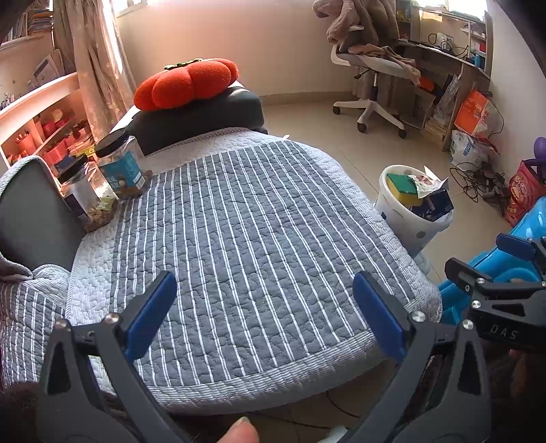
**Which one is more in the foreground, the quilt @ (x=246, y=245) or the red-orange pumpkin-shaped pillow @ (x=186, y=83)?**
In the comparison between the quilt @ (x=246, y=245) and the red-orange pumpkin-shaped pillow @ (x=186, y=83), the closer to the camera is the quilt.

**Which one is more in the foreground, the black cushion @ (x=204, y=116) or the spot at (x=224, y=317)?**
In the comparison between the black cushion @ (x=204, y=116) and the spot at (x=224, y=317), the closer to the camera is the spot at (x=224, y=317).

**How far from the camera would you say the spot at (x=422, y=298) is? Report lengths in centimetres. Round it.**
The spot at (x=422, y=298) is at a depth of 24 cm.

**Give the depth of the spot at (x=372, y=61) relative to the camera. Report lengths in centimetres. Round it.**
The spot at (x=372, y=61) is at a depth of 83 cm.

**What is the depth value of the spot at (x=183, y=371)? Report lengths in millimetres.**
The range from the camera to the spot at (x=183, y=371) is 204 mm.

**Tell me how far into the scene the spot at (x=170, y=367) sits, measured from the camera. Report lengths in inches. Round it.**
The distance from the camera to the spot at (x=170, y=367) is 8 in.

